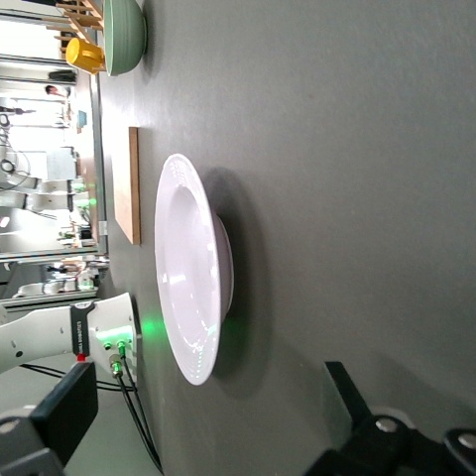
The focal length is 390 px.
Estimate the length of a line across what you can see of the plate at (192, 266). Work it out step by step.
Physical size ≈ 19.0 cm
Edge pixels: (186, 158), (202, 382)
Size in the image = √((202 - 186)² + (382 - 158)²) = 225 px
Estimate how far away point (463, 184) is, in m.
0.136
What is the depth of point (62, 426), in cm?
12.3
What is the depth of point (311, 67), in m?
0.215
